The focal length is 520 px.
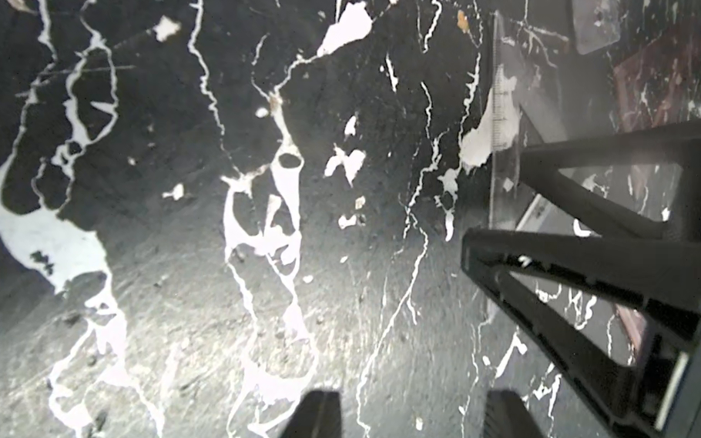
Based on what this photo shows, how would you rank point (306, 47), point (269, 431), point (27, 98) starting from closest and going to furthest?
1. point (27, 98)
2. point (306, 47)
3. point (269, 431)

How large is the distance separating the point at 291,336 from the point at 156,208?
0.06m

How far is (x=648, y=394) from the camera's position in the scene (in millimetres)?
157

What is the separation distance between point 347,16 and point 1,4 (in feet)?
0.29

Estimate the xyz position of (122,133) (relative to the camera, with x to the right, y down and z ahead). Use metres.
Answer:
(-0.059, -0.022, 0.142)

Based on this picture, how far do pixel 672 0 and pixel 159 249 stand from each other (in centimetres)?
26.8

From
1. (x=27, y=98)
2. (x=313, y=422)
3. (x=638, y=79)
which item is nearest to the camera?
(x=313, y=422)

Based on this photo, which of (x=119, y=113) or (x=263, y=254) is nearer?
(x=119, y=113)

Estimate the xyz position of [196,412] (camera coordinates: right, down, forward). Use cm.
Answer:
(-4.3, 5.1, 17.0)

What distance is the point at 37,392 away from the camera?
149 mm

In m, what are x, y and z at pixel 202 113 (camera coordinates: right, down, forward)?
(-0.041, -0.029, 0.150)

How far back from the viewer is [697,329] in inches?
5.30

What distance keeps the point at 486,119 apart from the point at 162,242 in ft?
0.40

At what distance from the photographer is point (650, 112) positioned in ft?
0.83

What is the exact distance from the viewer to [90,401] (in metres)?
0.15

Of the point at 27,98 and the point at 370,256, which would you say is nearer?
the point at 27,98

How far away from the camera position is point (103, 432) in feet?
0.52

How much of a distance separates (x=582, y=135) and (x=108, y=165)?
19.3 centimetres

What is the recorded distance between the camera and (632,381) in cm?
16.3

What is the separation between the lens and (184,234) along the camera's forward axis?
15.6 centimetres

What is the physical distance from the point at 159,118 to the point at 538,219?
0.16 metres

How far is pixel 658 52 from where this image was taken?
246 mm

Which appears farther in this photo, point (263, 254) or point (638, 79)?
point (638, 79)
